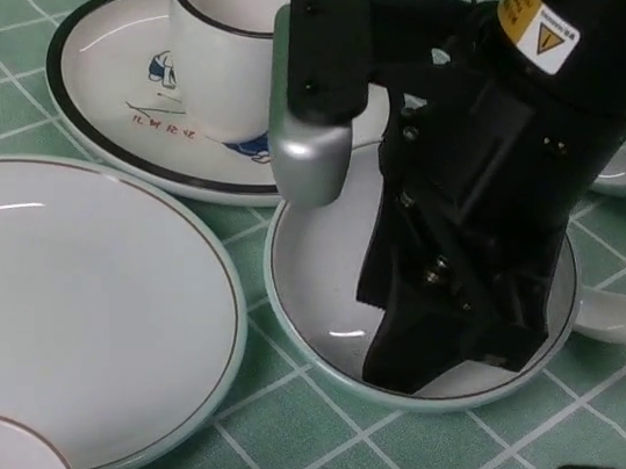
Q: how far is the spot at pixel [307, 13] from the spot at pixel [103, 22] in real life
In inches, please.
A: 10.8
Q: how far is the spot at pixel [4, 145] from the spot at pixel [520, 406] in real life
In inches, please.
A: 10.8
Q: how far is the spot at pixel [131, 391] from the spot at pixel [502, 348] in real life
In inches, please.
A: 5.7
Q: What is the depth value of the spot at pixel [131, 391]? In inches, please.
A: 16.0
Q: What is the depth value of the spot at pixel [520, 406]? In inches, please.
A: 18.1
Q: Is the spot at pixel [103, 22] set back farther from the camera than the spot at pixel [88, 356]? (yes/no)
A: yes
Q: If I'm looking through this camera, how far away is the spot at pixel [307, 13]? In inches, please.
A: 13.2
